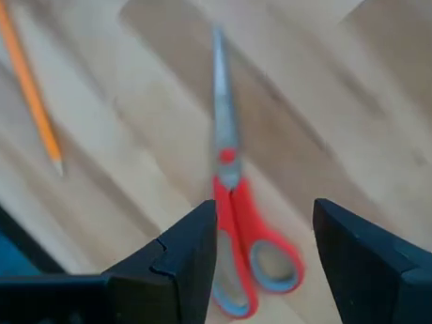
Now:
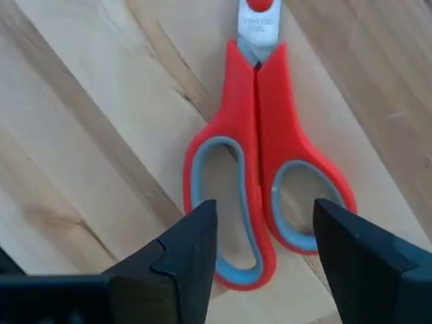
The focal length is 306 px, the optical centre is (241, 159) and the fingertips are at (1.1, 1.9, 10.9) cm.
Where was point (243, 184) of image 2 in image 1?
[232, 257]
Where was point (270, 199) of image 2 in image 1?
[250, 262]
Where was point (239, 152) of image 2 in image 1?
[226, 236]
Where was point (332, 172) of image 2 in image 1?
[287, 248]
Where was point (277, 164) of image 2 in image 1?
[251, 242]
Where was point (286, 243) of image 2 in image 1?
[265, 288]
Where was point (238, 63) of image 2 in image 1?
[220, 189]
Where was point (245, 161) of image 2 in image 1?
[230, 240]
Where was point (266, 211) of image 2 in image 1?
[248, 269]
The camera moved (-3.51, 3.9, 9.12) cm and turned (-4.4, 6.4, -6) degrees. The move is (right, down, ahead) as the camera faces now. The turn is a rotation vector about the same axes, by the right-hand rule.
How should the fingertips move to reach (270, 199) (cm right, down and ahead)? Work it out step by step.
In image 1: (250, 262)
Lens distortion: small
With the camera's turn undone = (250, 262) rotated by (4.4, -6.4, 6) degrees = (207, 235)
Shift in x = 207 - 270 = -63 px
Pixels from centre = 207 - 241 = -34 px
Depth = (focal length × move right - pixels from centre × move ahead) / shift = (306 × (-3.51) - (-34) × 9.12) / (-63) = (-1074.06 - (-310.08)) / (-63) = -763.98 / (-63) = 12.1 cm
Right of the camera = (x - centre x) × depth / focal length = (270 - 241) × 12.1 / 306 = 1.1 cm
Down from the camera = (y - centre y) × depth / focal length = (199 - 159) × 12.1 / 306 = 1.6 cm
From the fingertips = (right, down, depth) - fingertips = (1.1, 1.6, 12.1) - (1.1, 1.9, 10.9) = (0.0, -0.3, 1.2) cm
Would closing now pinch that exact spot? maybe
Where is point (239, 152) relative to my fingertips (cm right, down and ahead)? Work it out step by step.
In image 1: (226, 236)
Lens distortion: small
With the camera's turn undone = (226, 236) rotated by (4.4, -6.4, 6) degrees = (185, 209)
Shift in y = 209 - 152 = 57 px
Pixels from centre = 209 - 159 = 50 px
Depth = (focal length × move down - pixels from centre × move ahead) / shift = (306 × 3.9 - 50 × 9.12) / 57 = (1193.4 - 456) / 57 = 737.4 / 57 = 12.9 cm
Right of the camera = (x - centre x) × depth / focal length = (239 - 241) × 12.9 / 306 = -0.1 cm
Down from the camera = (y - centre y) × depth / focal length = (152 - 159) × 12.9 / 306 = -0.3 cm
From the fingertips = (right, down, depth) - fingertips = (-0.1, -0.3, 12.9) - (1.1, 1.9, 10.9) = (-1.2, -2.2, 2.0) cm
Would closing now pinch that exact spot? no
